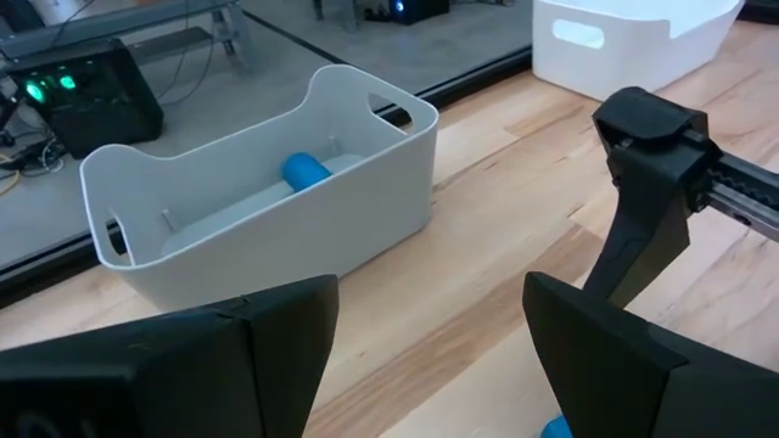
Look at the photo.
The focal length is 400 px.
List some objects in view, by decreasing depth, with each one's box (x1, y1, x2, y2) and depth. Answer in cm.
- white plastic bin: [533, 0, 744, 101], 36.8 cm
- blue cylinder: [281, 152, 332, 192], 31.6 cm
- white plastic bin: [80, 66, 438, 311], 31.0 cm

